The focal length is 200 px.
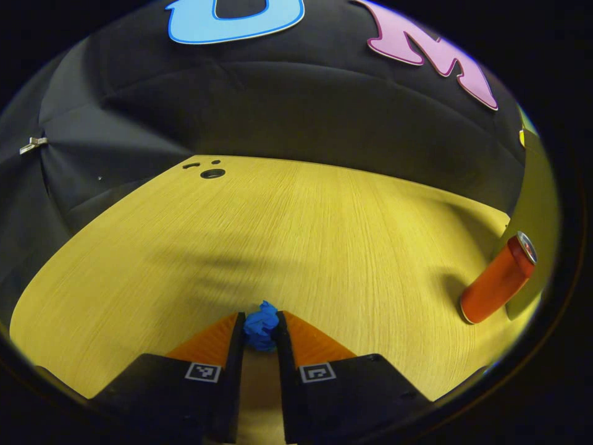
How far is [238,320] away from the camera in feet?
0.384

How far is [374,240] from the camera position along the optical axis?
0.816ft

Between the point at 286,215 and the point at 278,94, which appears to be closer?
the point at 286,215

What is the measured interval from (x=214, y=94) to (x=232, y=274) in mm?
400

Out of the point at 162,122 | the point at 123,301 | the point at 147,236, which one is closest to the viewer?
the point at 123,301

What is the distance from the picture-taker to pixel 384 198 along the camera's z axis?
1.160 feet

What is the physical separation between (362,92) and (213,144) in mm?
368

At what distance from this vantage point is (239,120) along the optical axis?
360 millimetres

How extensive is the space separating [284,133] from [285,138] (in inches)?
0.53

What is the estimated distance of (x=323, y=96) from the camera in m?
0.305

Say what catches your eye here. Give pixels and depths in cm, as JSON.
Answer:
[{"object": "desktop", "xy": [295, 235], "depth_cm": 24.1}, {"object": "crumpled paper", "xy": [261, 322], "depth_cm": 11.4}]

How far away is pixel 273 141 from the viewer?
40.5 cm

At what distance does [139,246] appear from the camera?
186 millimetres

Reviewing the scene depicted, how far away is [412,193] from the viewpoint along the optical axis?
0.394 metres

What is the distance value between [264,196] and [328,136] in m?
0.209

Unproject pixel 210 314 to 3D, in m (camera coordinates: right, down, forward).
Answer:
(-0.070, 0.089, 0.139)

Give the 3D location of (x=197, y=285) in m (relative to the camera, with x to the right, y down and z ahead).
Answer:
(-0.092, 0.069, 0.161)
